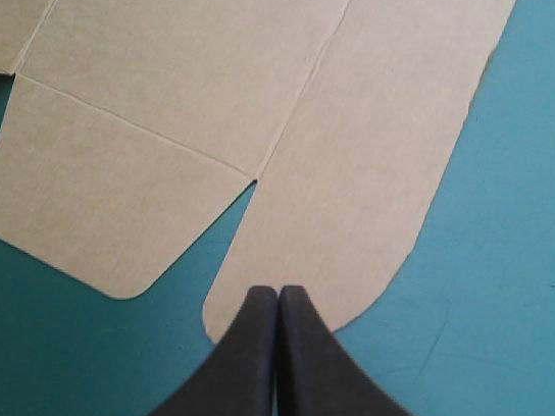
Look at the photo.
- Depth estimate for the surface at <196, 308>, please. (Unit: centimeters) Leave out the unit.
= 28.2
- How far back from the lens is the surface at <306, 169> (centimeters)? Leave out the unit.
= 29.7
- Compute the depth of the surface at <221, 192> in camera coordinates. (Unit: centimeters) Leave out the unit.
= 29.4
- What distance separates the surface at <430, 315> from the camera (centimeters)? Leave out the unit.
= 27.7
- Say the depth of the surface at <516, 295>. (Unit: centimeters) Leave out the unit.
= 28.0
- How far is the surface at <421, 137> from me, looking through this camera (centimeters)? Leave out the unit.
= 30.3
